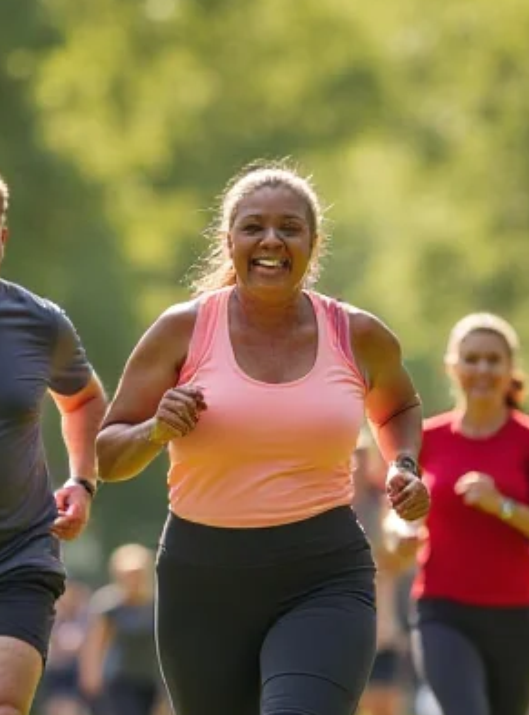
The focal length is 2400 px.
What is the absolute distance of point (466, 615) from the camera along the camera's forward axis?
10441 millimetres

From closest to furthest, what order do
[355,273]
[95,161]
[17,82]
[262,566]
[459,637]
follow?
[262,566], [459,637], [17,82], [95,161], [355,273]

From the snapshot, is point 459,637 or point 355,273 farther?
point 355,273

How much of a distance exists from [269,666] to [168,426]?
733 millimetres

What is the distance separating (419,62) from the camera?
48.9 meters

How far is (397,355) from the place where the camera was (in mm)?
7248

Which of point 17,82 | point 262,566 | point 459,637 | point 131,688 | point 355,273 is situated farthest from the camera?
point 355,273

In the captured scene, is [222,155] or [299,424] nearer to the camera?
[299,424]

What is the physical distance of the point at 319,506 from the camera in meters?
6.86

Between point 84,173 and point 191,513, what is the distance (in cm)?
2983

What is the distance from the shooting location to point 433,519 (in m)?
10.6

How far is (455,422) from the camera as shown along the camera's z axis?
35.0 feet

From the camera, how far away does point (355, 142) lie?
1848 inches

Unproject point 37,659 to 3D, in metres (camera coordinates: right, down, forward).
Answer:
(-0.72, 0.96, 7.57)

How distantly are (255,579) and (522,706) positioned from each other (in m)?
4.13

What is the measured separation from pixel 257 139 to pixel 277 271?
4043 centimetres

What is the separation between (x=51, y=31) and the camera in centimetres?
3390

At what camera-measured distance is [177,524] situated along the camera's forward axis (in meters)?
6.94

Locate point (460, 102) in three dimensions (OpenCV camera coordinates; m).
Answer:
(3.52, -4.56, 43.08)

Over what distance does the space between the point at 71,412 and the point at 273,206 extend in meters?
1.65

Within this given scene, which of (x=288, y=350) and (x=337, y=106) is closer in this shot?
(x=288, y=350)

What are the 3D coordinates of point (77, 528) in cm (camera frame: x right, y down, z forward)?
(-62, 56, 788)

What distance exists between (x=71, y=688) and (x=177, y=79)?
12.8 metres
